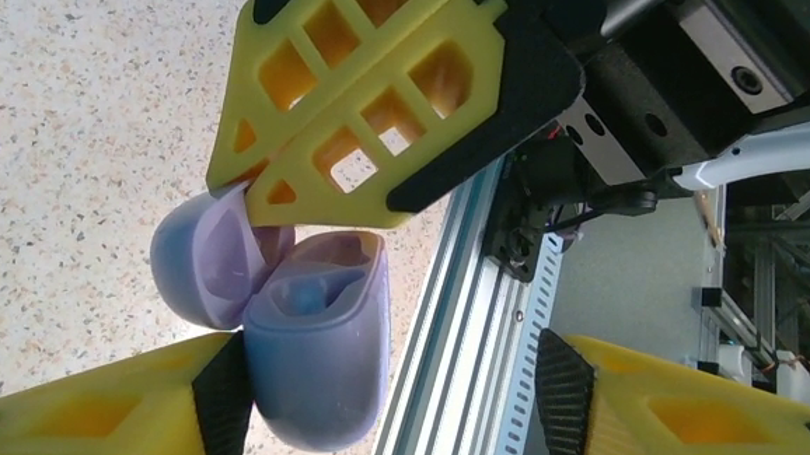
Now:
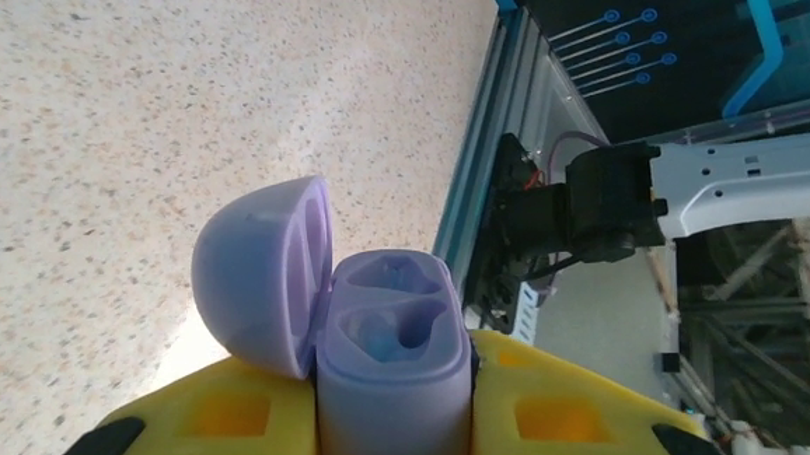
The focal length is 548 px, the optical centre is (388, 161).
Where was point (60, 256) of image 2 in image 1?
[77, 246]
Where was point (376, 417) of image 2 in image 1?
moved
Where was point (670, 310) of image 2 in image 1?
[715, 243]
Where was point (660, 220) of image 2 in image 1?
[676, 179]
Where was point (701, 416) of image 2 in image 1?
[741, 347]
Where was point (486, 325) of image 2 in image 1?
[506, 276]
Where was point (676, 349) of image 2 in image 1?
[718, 283]
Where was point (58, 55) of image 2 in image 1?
[56, 57]
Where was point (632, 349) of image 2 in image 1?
[669, 286]
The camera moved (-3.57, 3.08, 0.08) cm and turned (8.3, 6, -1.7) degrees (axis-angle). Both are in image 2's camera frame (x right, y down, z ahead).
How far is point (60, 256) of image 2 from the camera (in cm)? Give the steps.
Match in image 1: (77, 246)
Lens distortion: small
Without the rotation = (77, 246) rotated by (-8.3, -6, 1.7) degrees = (-21, 328)
Shift in x = -21 - 60 = -81 px
Pixels from centre = -21 - 388 = -409 px
Depth = (focal length * move right - pixels from centre * move ahead) / shift = (548 * (-3.57) - (-409) * 0.08) / (-81) = (-1956.36 - (-32.72)) / (-81) = -1923.64 / (-81) = 23.7 cm
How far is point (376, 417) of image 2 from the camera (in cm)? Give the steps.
Match in image 1: it moved, so can't triangulate
Depth by eye ≈ 6.2 cm
